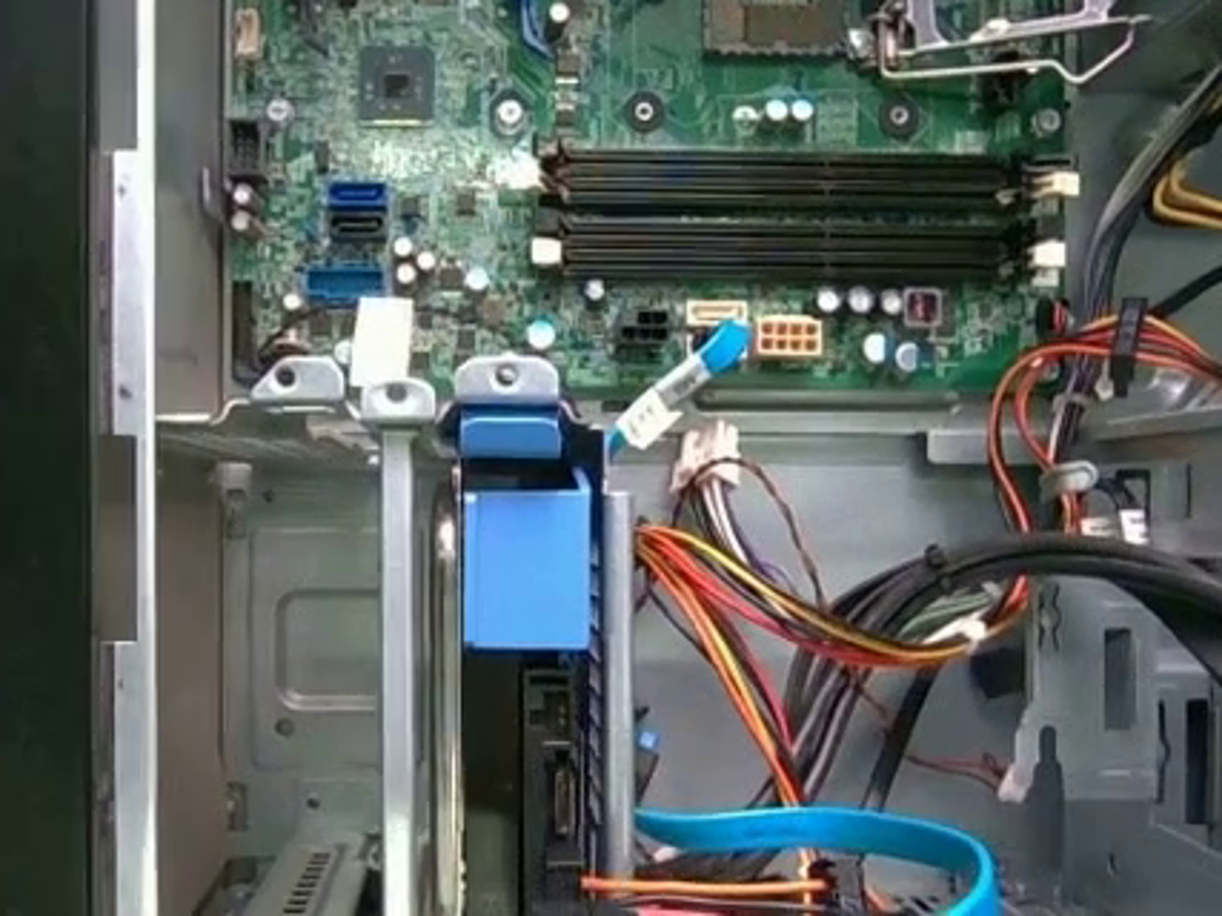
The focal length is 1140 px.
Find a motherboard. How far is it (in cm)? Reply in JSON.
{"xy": [559, 101], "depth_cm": 32.5}
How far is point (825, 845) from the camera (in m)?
0.225
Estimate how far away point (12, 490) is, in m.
0.168
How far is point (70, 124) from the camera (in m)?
0.168
